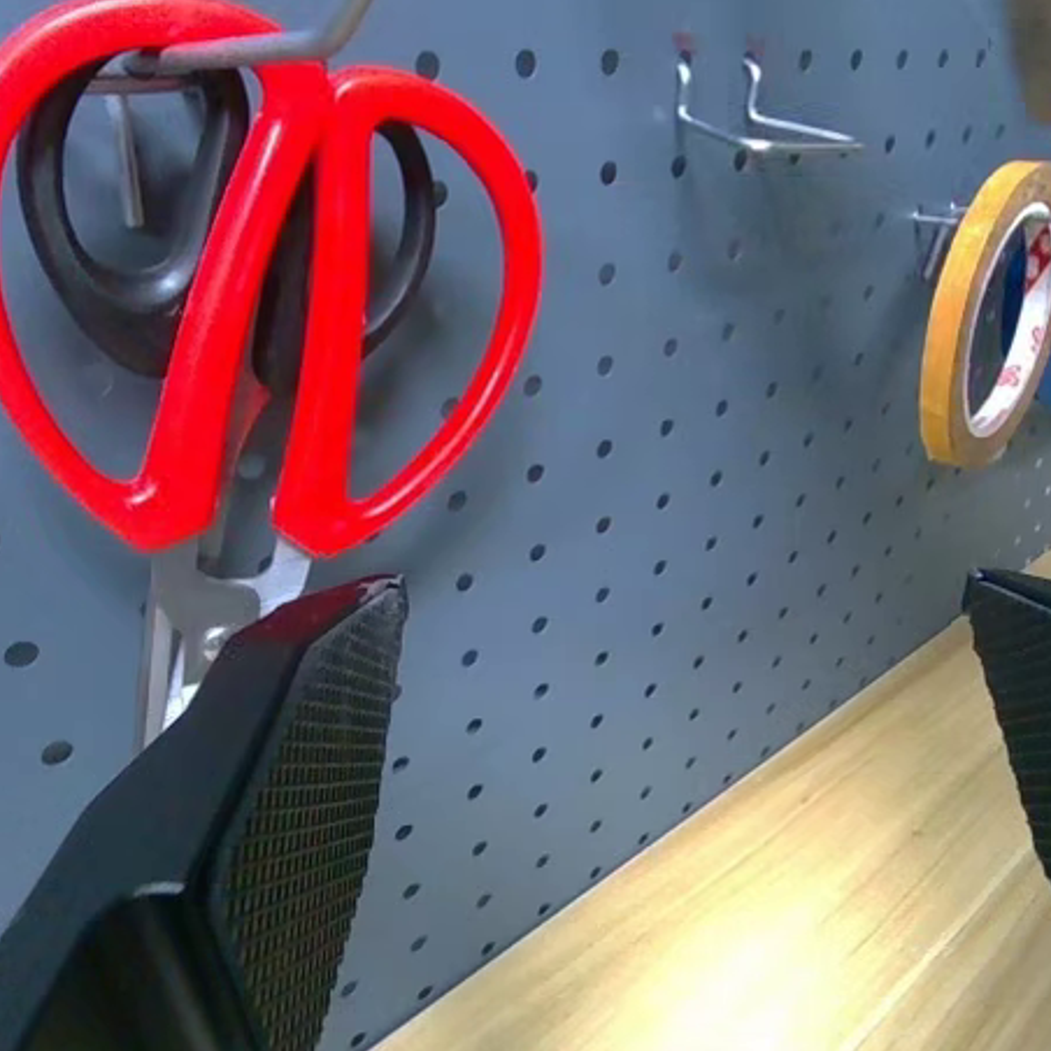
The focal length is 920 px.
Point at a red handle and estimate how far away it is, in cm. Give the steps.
Position in the image: (319, 517)
Opposite edges: (391, 521), (445, 90)
Apparent span = sqrt((445 - 391)**2 + (521 - 90)**2) = 434 px
True span ~ 7.7 cm
Depth = focal length * true span / apparent span = 920 * 7.7 / 434 = 16.3 cm
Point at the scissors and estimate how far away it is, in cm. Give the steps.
Position in the image: (273, 273)
Opposite edges: (10, 412), (528, 192)
Apparent span = sqrt((528 - 10)**2 + (412 - 192)**2) = 563 px
True span ~ 8.8 cm
Depth = focal length * true span / apparent span = 920 * 8.8 / 563 = 14.4 cm
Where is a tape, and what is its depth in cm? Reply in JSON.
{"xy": [1021, 191], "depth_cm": 30.4}
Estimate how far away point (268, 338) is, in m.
0.146
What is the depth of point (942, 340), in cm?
30.9
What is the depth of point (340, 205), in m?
0.138
